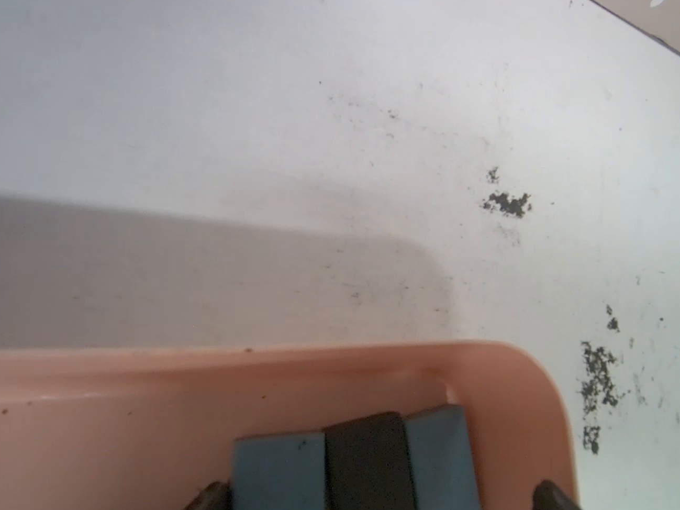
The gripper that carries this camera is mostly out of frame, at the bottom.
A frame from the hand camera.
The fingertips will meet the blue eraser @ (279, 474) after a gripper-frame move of 2.8 centimeters left, 0.7 centimeters up and 0.2 centimeters forward.
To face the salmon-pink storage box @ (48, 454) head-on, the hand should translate 8.0 centimeters left and 2.0 centimeters up.
